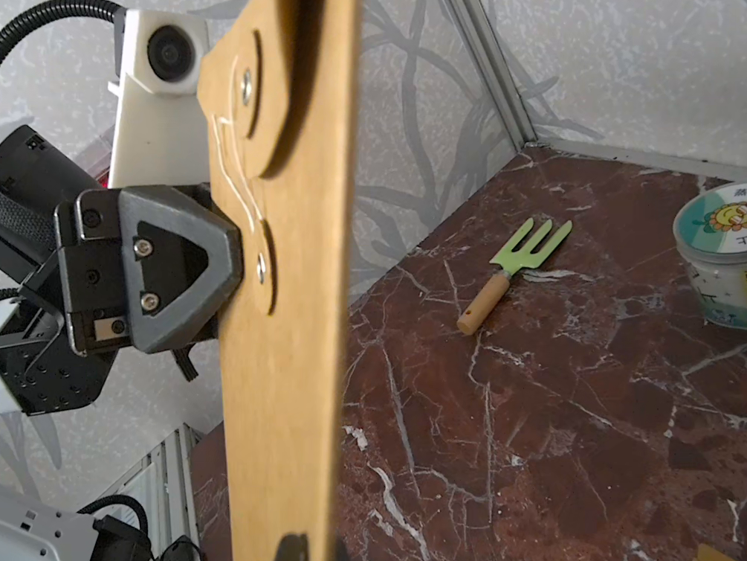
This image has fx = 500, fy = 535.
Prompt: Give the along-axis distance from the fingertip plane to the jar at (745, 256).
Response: Around 0.279m

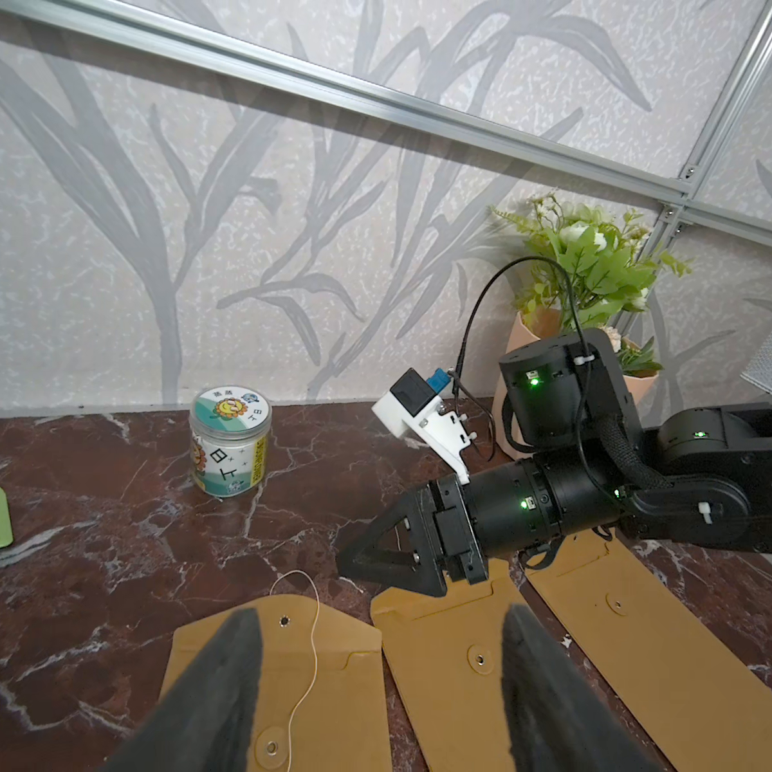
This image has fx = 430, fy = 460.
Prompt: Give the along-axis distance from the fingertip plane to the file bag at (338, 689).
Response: Around 0.143m

